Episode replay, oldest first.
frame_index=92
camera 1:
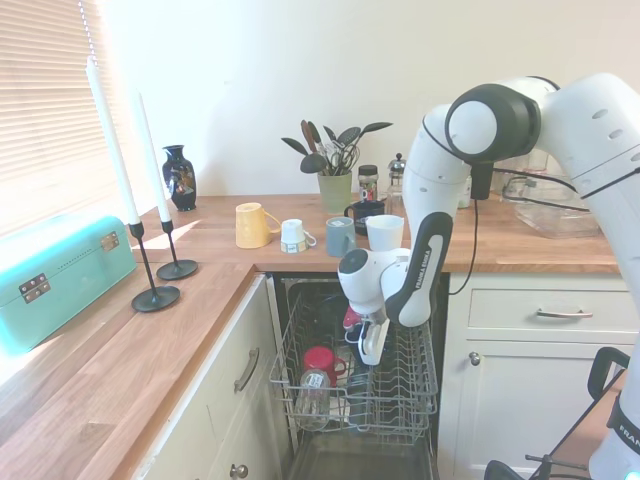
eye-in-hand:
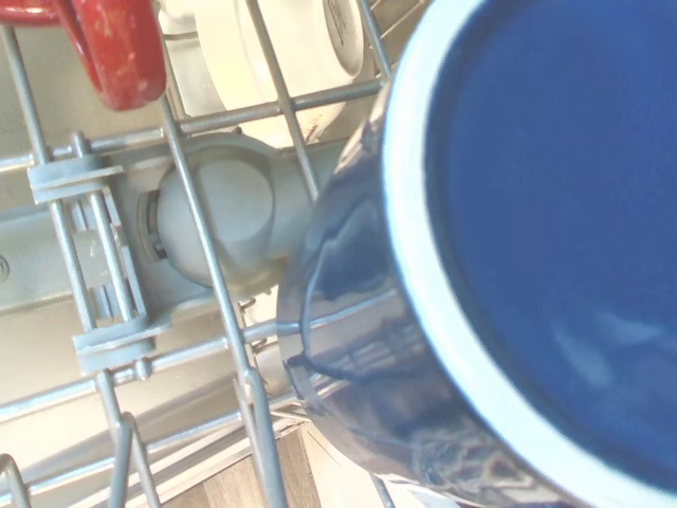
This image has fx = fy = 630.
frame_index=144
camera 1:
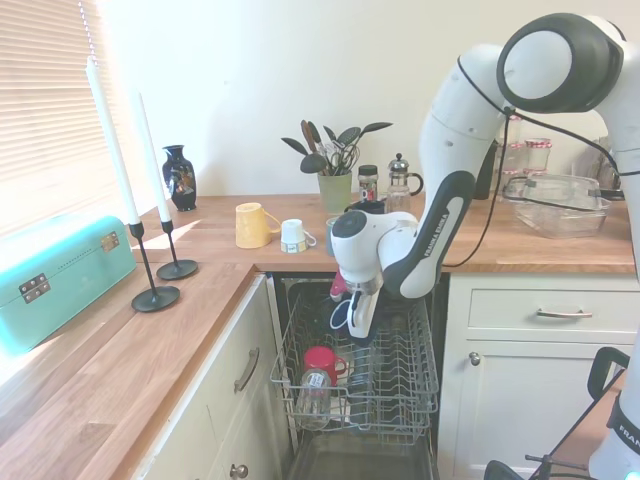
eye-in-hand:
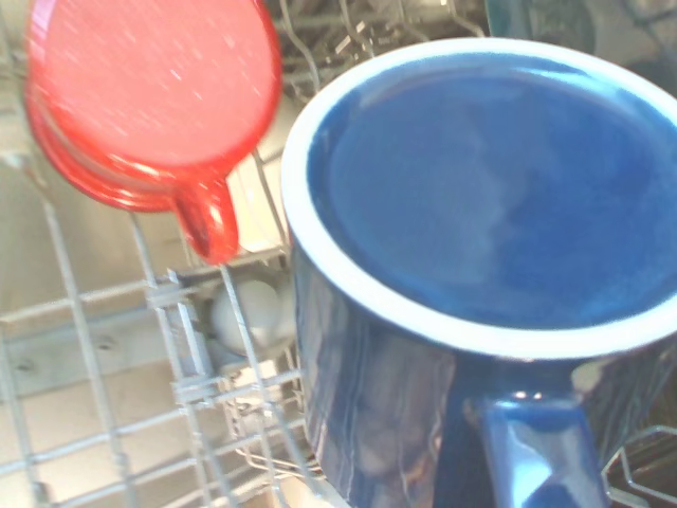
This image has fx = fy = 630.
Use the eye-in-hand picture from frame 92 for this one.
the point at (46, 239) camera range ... 19 cm.
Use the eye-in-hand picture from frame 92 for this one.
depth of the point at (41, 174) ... 15 cm.
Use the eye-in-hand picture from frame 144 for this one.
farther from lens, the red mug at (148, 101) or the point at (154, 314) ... The point at (154, 314).
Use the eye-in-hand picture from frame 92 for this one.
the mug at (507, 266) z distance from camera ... 8 cm.
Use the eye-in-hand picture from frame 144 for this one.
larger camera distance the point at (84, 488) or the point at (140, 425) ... The point at (84, 488).
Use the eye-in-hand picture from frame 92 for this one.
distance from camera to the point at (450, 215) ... 8 cm.
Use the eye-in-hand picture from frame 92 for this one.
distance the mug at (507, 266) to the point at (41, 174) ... 12 cm.
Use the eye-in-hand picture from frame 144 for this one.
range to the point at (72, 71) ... 19 cm.
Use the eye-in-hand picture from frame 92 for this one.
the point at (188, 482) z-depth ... 52 cm.
